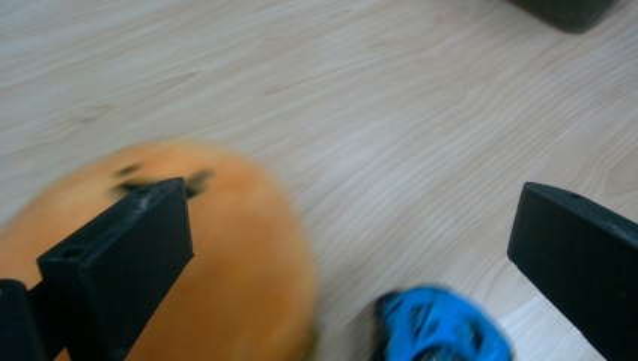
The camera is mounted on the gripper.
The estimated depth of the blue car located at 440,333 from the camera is 16.2 centimetres.
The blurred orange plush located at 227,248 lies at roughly 11.6 centimetres from the camera.
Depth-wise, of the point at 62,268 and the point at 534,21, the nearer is the point at 62,268.
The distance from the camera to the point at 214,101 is 26.7 centimetres.
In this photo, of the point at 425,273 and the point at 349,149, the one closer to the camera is the point at 425,273.
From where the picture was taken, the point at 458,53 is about 31.8 centimetres away.
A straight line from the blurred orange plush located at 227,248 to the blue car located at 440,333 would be 11.6 centimetres long.
